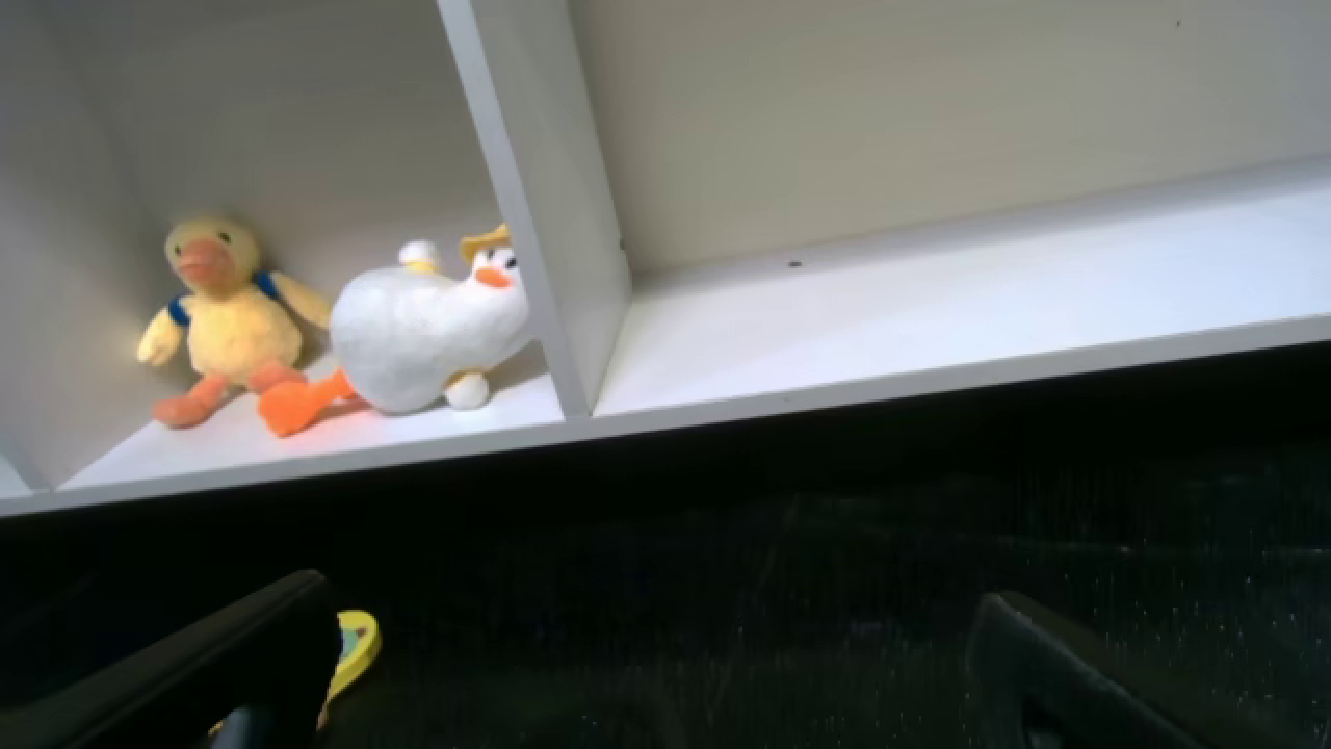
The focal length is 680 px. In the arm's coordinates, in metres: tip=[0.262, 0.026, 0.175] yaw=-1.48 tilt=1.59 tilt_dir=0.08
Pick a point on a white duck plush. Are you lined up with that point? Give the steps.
White duck plush: at (427, 329)
Going straight down, the gripper lands: below the image
Offset right in the image ≈ -0.129 m
Offset up in the image ≈ 0.232 m
Image right, in the arm's axes = (cos(yaw), sin(yaw)) = (cos(-1.48), sin(-1.48)) = (0.091, -0.996)
Image up, in the arm's axes = (-sin(yaw), cos(yaw)) = (0.996, 0.091)
Move = offset right · image right + offset up · image up = -0.129 · (0.091, -0.996) + 0.232 · (0.996, 0.091) = (0.219, 0.150) m
Target = tip + move = (0.262, 0.026) + (0.219, 0.150) = (0.481, 0.176) m
Distance to move = √(0.219² + 0.150²) = 0.265 m
Lined up (within 0.02 m)? 0.265 ≥ 0.02, so no
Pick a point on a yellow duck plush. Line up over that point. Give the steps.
Yellow duck plush: at (238, 323)
Going straight down, the gripper lands: below the image
Offset right in the image ≈ -0.285 m
Offset up in the image ≈ 0.316 m
Image right, in the arm's axes = (cos(yaw), sin(yaw)) = (cos(-1.48), sin(-1.48)) = (0.091, -0.996)
Image up, in the arm's axes = (-sin(yaw), cos(yaw)) = (0.996, 0.091)
Move = offset right · image right + offset up · image up = -0.285 · (0.091, -0.996) + 0.316 · (0.996, 0.091) = (0.289, 0.313) m
Target = tip + move = (0.262, 0.026) + (0.289, 0.313) = (0.551, 0.339) m
Distance to move = √(0.289² + 0.313²) = 0.426 m
Lined up before moving (within 0.02 m)? 0.426 ≥ 0.02, so no
